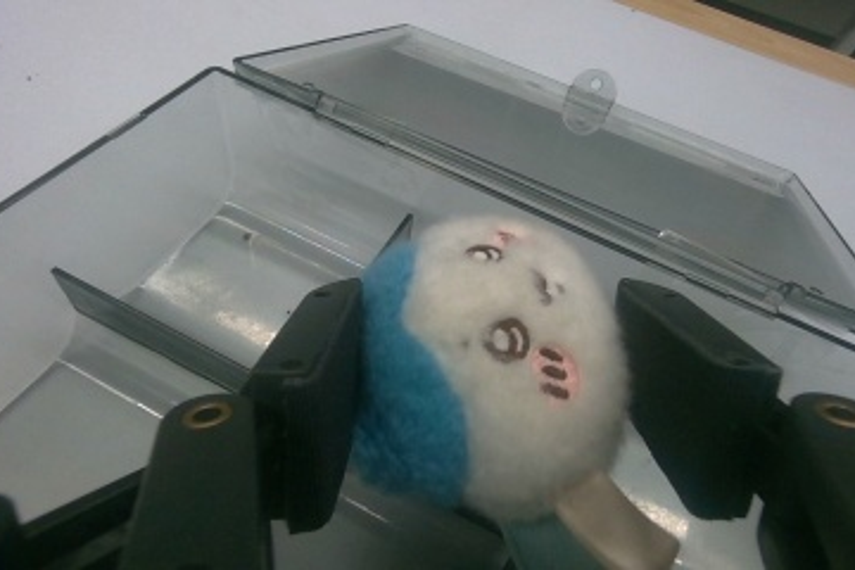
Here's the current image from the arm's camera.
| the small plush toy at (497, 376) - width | 0.042 m |
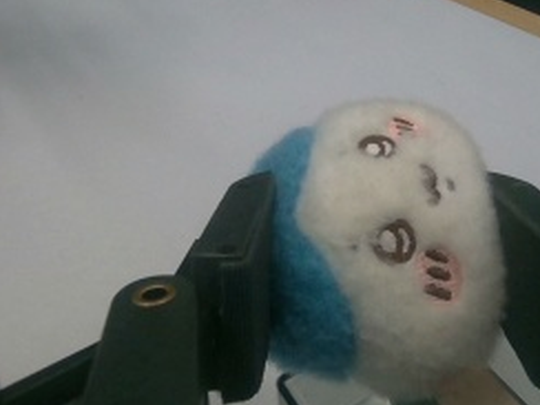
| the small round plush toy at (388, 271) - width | 0.038 m |
